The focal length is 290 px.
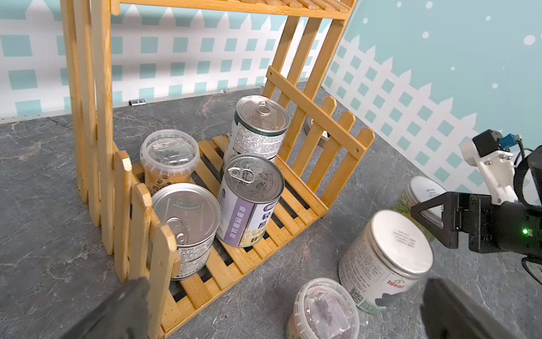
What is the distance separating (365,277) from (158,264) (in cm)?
26.1

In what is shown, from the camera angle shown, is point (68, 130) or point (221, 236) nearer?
point (221, 236)

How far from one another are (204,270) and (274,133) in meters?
0.174

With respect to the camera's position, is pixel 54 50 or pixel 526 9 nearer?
pixel 54 50

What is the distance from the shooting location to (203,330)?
322 millimetres

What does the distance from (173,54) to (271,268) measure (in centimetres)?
41.9

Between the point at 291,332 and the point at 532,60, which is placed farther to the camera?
the point at 532,60

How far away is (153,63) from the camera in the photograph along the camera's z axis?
536mm

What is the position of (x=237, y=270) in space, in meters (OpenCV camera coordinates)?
(-0.038, 0.110, 0.356)

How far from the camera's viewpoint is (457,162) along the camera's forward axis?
697mm

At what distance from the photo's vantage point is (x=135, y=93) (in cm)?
55.7

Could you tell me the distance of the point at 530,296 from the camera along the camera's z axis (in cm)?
51.0

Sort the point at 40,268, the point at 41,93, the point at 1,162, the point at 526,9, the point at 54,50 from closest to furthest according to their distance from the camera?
the point at 40,268
the point at 1,162
the point at 54,50
the point at 41,93
the point at 526,9

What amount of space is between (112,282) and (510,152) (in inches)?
19.90

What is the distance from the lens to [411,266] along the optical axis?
334 mm

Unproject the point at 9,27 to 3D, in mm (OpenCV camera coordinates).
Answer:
(-347, -178, 374)

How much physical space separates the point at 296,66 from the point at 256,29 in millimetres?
271

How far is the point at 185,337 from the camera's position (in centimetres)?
31.3

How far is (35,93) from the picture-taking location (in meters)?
0.448

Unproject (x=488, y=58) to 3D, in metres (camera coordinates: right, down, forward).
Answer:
(0.480, -0.231, 0.587)

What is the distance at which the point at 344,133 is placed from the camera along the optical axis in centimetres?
39.8

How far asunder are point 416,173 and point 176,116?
0.553m

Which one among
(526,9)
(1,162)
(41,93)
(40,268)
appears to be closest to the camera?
(40,268)
